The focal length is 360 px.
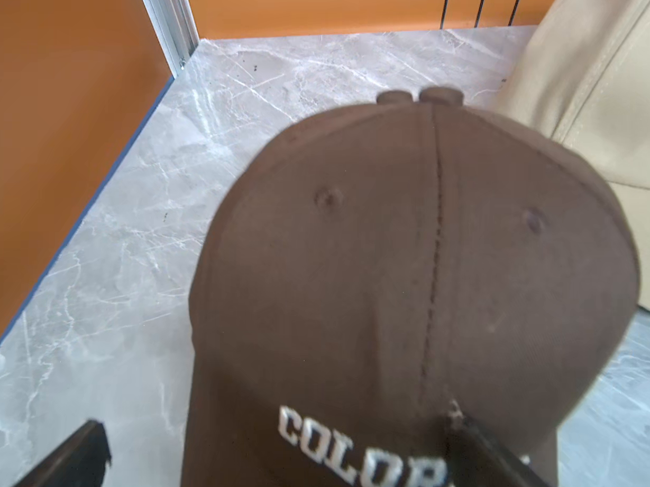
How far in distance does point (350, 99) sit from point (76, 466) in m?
0.343

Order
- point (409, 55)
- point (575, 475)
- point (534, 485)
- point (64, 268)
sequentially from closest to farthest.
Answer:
point (534, 485)
point (575, 475)
point (64, 268)
point (409, 55)

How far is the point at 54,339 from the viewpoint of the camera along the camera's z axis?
0.225 meters

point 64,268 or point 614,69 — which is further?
point 64,268

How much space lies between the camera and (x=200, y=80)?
397 mm

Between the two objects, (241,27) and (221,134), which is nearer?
(221,134)

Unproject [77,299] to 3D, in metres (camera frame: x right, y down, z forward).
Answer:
(-0.183, 0.039, 0.242)

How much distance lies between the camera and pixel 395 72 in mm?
374

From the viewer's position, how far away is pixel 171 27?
0.436 meters

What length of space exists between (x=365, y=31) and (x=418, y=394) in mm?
465

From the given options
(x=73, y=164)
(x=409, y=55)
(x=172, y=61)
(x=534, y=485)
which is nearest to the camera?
(x=534, y=485)

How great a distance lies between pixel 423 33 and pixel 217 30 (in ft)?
0.884

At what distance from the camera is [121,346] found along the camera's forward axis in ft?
0.724

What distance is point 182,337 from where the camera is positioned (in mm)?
223

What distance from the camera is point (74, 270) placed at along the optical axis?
0.842ft

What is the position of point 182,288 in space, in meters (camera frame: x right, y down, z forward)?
(-0.103, 0.030, 0.243)

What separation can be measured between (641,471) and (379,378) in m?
0.171

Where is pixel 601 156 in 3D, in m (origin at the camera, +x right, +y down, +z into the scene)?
(0.166, -0.050, 0.239)

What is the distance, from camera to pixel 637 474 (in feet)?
0.591

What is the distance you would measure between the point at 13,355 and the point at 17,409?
38 millimetres

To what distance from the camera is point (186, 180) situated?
30.5cm

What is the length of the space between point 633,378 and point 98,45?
1.566 ft

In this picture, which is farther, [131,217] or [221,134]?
[221,134]
